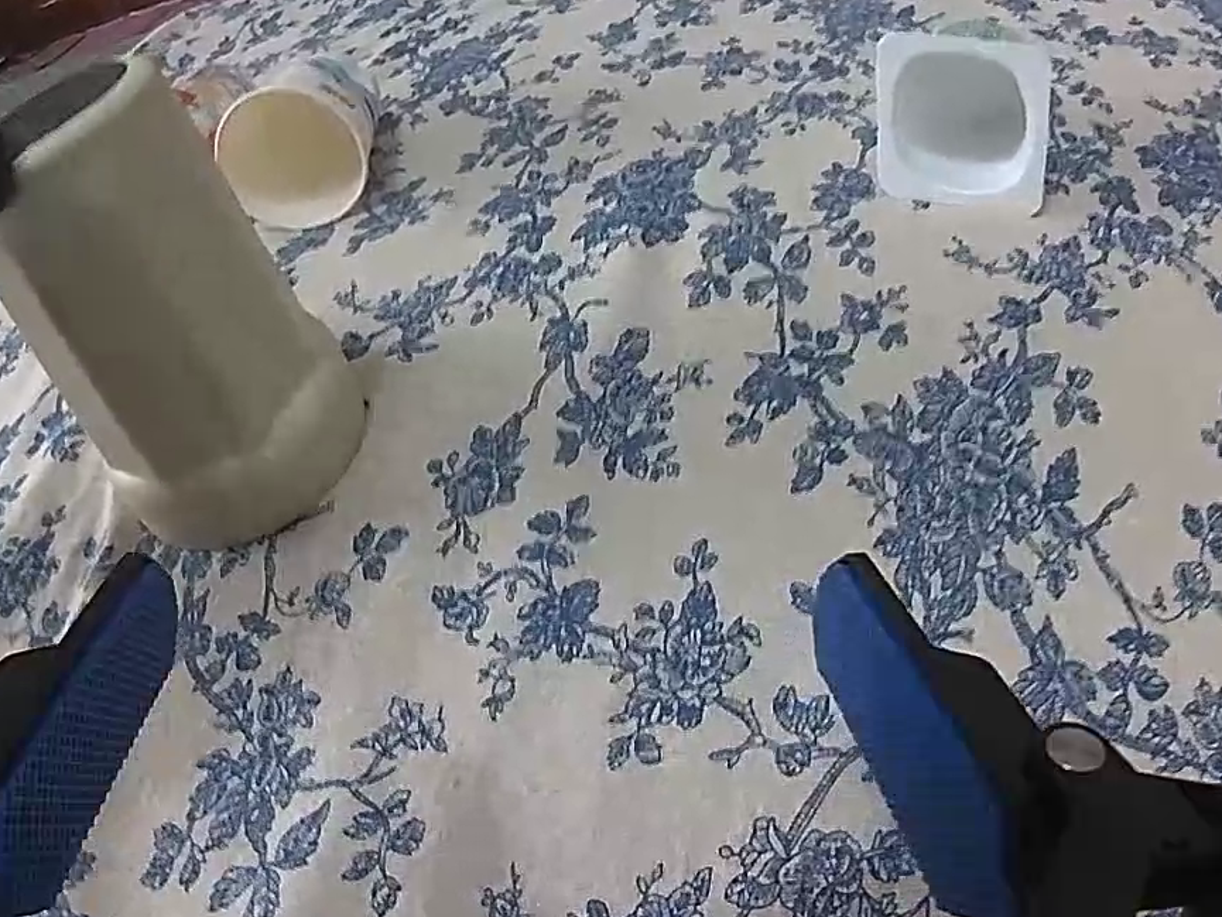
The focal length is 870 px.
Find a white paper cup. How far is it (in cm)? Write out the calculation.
Pixel: (300, 136)
Edge pixels: (269, 79), (349, 211)
Apparent size = √((349 - 269)² + (211 - 79)²) = 154 px
Real size ≈ 7.1 cm
Depth = focal length × real size / apparent size = 870 × 7.1 / 154 = 40.1 cm
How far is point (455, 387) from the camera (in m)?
0.29
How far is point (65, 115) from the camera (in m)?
0.20
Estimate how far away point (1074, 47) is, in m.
0.34
